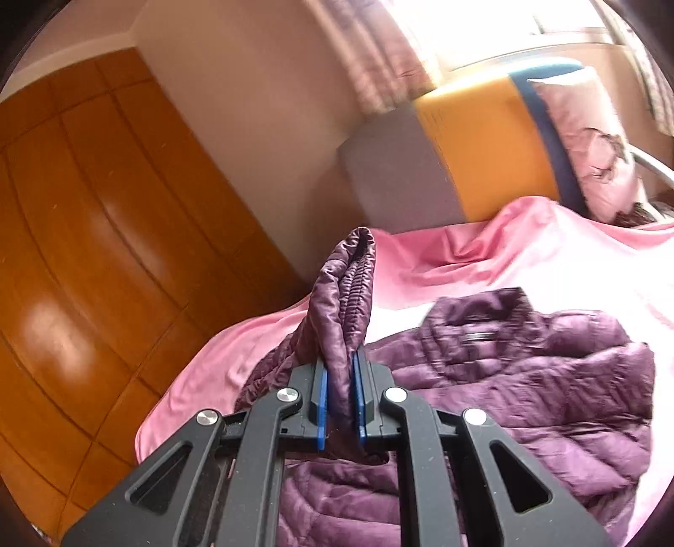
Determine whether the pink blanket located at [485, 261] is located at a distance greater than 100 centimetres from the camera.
nope
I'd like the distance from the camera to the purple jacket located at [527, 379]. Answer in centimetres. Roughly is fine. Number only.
22
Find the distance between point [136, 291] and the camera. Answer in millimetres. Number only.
911
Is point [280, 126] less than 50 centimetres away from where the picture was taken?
nope
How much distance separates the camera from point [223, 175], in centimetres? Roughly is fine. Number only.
144
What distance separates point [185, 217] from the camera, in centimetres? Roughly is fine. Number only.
119
